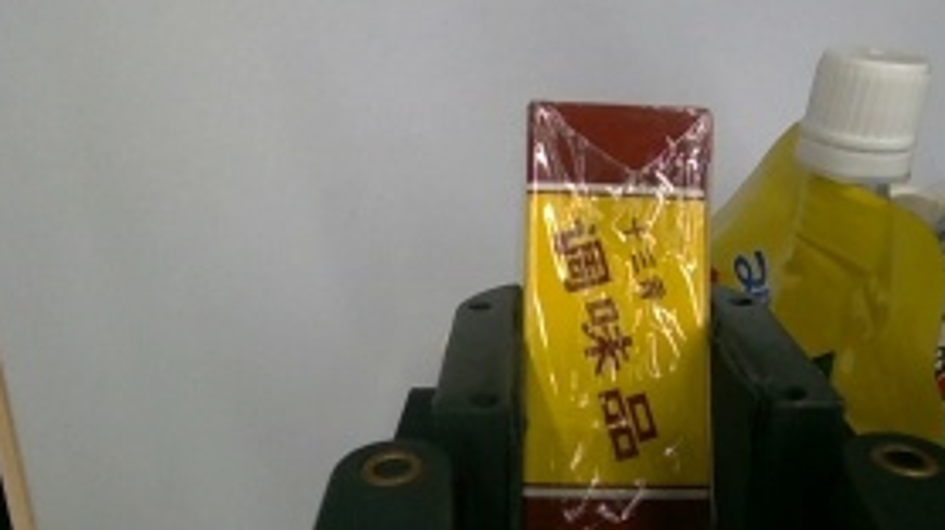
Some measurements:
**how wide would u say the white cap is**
Roughly 1.9 centimetres

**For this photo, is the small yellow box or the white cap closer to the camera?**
The small yellow box

